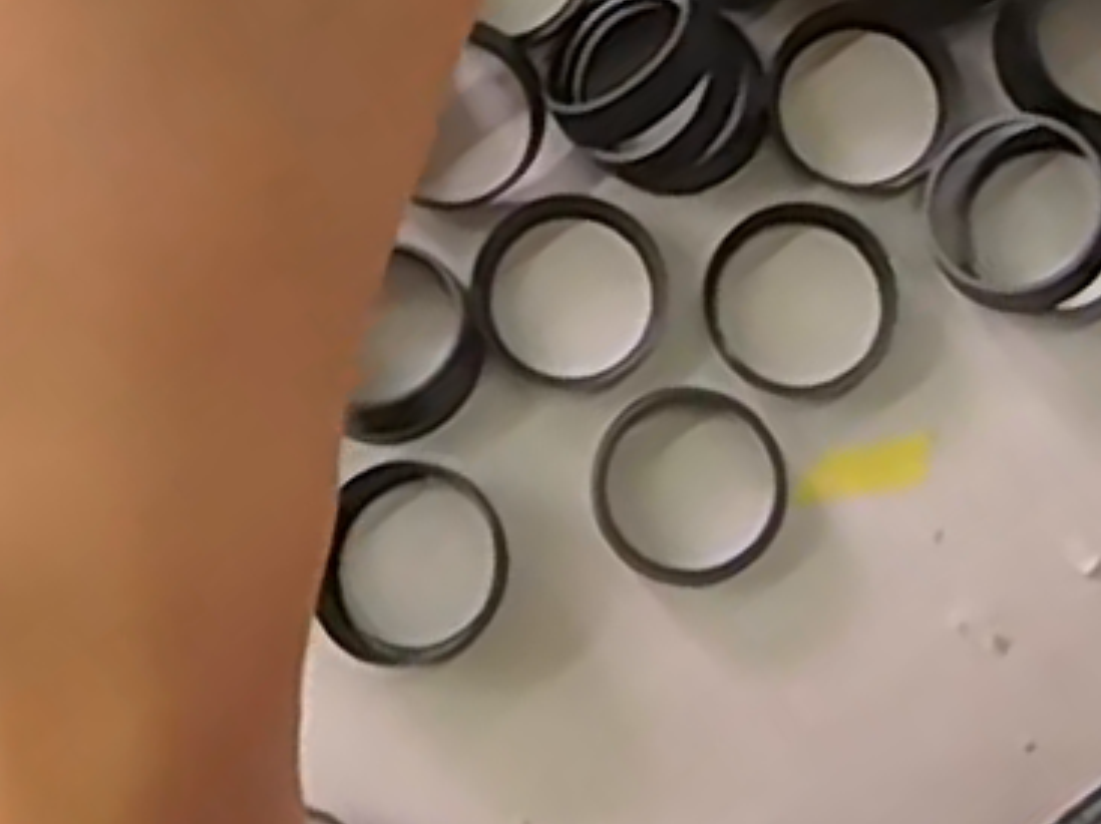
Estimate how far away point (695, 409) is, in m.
0.375
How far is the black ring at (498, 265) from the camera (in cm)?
38.3
